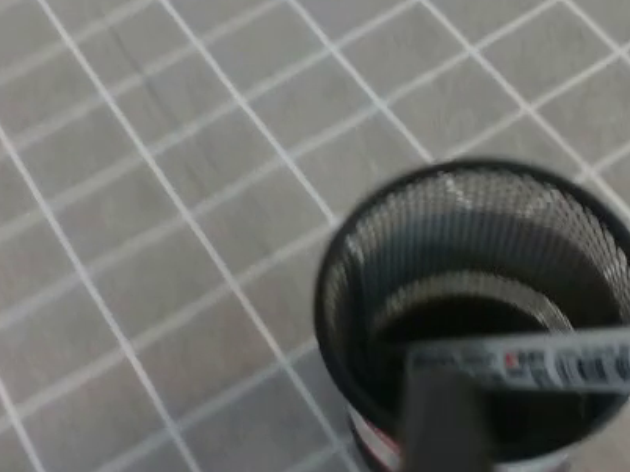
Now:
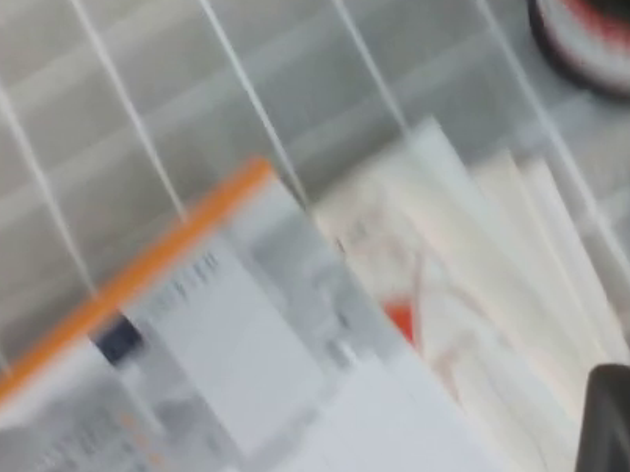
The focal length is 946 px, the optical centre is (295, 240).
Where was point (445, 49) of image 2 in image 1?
[284, 468]
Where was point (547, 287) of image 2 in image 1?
out of view
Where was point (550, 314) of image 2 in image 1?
out of view
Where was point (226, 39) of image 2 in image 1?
[45, 470]
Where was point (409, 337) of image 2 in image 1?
out of view
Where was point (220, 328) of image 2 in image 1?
out of view
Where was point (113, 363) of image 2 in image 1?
out of view
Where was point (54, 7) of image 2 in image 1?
out of view
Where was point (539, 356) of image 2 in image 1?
out of view
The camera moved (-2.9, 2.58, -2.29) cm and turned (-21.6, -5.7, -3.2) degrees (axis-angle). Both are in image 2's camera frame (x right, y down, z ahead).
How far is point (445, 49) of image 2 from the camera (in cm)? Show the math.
Same point in image 1: (284, 468)
Lens distortion: small
Without the rotation = (284, 468) rotated by (21.6, 5.7, 3.2) degrees = (376, 108)
Parallax in x = 376 - 445 = -69 px
Pixels from centre = 376 - 295 = 81 px
Depth = (focal length · move right - pixels from centre · move ahead) / parallax = (946 · (-2.9) - 81 · (-2.29)) / (-69) = (-2743.4 - (-185.49)) / (-69) = -2557.91 / (-69) = 37.1 cm
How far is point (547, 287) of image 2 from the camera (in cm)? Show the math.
Same point in image 1: out of view, so can't triangulate
Depth ≈ 35.1 cm
